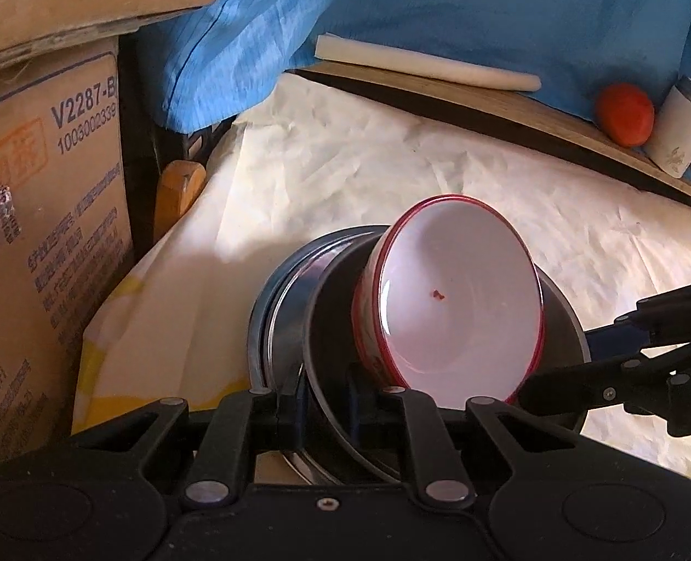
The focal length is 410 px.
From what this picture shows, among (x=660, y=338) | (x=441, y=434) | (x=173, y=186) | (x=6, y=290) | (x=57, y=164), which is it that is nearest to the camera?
(x=441, y=434)

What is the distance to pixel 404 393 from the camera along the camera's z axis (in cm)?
10.6

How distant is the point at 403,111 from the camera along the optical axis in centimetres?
37.4

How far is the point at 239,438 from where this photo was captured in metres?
0.077

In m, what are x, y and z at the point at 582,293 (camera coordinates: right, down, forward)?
(0.187, 0.011, 0.285)

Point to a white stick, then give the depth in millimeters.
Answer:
[422,62], 322 millimeters

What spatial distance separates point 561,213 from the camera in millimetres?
354

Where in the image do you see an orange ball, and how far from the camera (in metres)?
(624, 114), 0.326 metres

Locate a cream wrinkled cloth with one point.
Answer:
[378,161]

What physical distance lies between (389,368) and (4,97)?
154 mm

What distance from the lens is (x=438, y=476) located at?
0.210 feet

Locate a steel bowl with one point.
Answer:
[293, 319]

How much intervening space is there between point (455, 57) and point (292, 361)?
13.71 inches

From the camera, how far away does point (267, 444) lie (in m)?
0.099

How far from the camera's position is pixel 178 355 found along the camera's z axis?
0.162 meters

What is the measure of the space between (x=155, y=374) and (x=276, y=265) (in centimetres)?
10.6

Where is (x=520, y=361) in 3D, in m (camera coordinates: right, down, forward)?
(0.075, 0.034, 0.161)

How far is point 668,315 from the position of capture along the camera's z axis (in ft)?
0.530

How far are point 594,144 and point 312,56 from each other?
292mm

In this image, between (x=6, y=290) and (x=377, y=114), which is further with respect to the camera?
(x=377, y=114)

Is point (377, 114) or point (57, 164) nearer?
point (57, 164)
